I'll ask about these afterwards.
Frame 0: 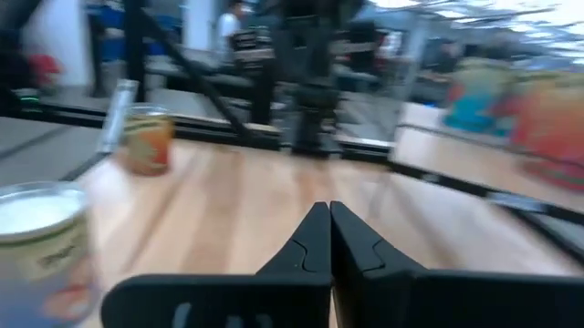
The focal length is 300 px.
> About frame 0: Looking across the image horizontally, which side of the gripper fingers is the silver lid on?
Left.
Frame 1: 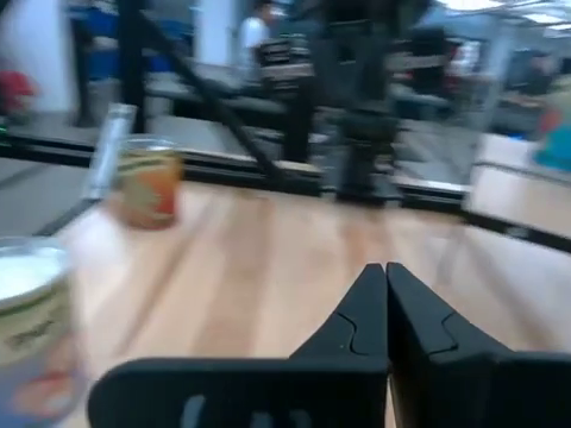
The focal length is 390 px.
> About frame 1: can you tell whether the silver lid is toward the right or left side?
Left.
